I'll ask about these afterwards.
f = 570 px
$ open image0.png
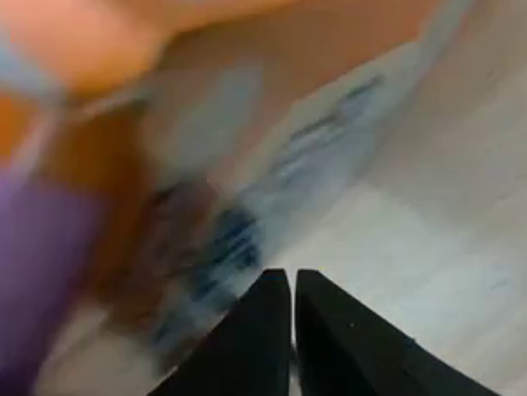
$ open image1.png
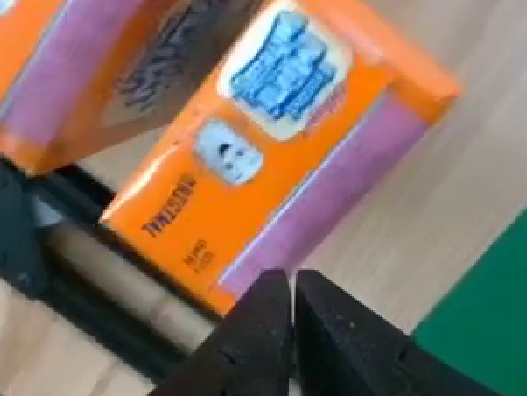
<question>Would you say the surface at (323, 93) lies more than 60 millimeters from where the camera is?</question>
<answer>yes</answer>
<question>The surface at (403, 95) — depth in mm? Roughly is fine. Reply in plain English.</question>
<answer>In camera coordinates, the surface at (403, 95) has a depth of 107 millimeters.</answer>
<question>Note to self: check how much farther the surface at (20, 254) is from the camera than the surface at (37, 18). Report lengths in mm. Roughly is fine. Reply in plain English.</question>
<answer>The range offset of the surface at (20, 254) beyond the surface at (37, 18) is 192 millimeters.</answer>
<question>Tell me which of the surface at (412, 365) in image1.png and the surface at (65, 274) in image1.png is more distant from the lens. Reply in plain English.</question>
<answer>Looking at the surface at (412, 365) in image1.png and the surface at (65, 274) in image1.png, the one further back is the surface at (65, 274) in image1.png.</answer>
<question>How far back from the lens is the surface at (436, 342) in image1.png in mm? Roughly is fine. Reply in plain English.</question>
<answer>The camera sees the surface at (436, 342) in image1.png at a depth of 298 millimeters.</answer>
